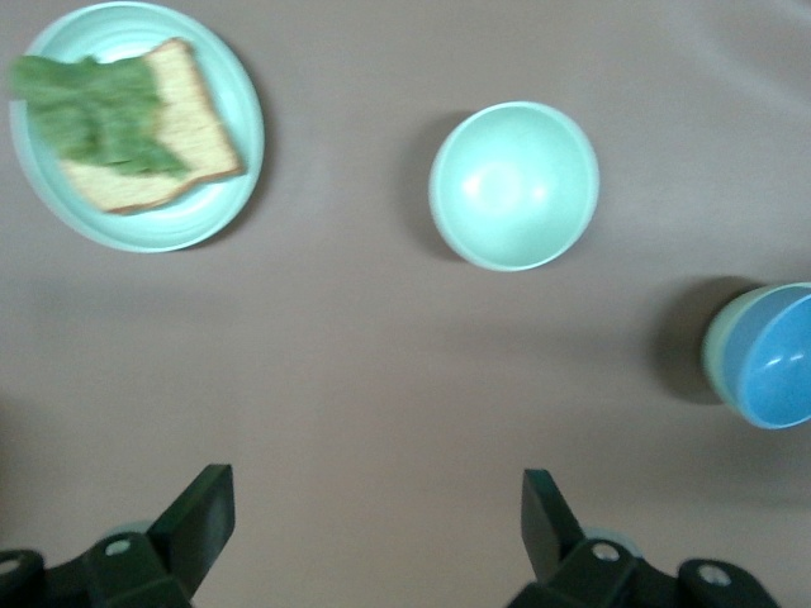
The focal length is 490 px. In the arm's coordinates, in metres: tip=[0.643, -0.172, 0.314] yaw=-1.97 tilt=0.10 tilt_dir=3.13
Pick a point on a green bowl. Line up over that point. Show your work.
Green bowl: at (719, 348)
Where the gripper would land: (386, 314)
Error right in the image ≈ 0.302 m
Error up in the image ≈ -0.030 m
Image right, in the arm's axes = (cos(yaw), sin(yaw)) = (cos(-1.97), sin(-1.97)) = (-0.389, -0.921)
Image up, in the arm's axes = (-sin(yaw), cos(yaw)) = (0.921, -0.389)
Move = error right × image right + error up × image up = 0.302 × (-0.389, -0.921) + (-0.030) × (0.921, -0.389) = (-0.145, -0.266) m
Goal = tip + move = (0.643, -0.172) + (-0.145, -0.266) = (0.498, -0.438) m
Distance to move = √((-0.145)² + (-0.266)²) = 0.303 m
Lined up already (within 0.02 m)? 0.303 ≥ 0.02, so no
